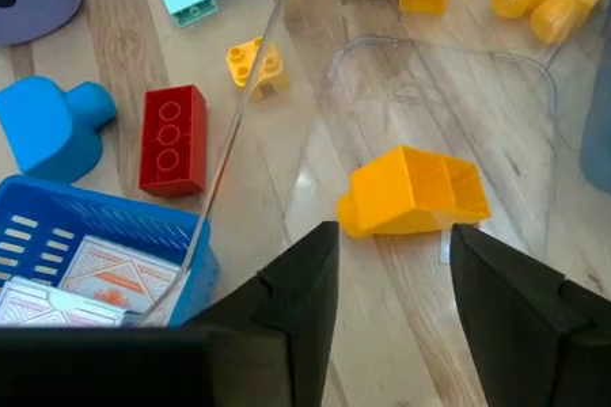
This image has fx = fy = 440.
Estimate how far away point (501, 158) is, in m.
0.265
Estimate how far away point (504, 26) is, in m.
0.301
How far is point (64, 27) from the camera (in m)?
0.329
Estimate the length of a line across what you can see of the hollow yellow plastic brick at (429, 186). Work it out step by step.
True size: about 7.4 cm
Edges: (342, 197), (480, 181)
Apparent size = sqrt((480 - 342)^2 + (197 - 181)^2) = 139 px
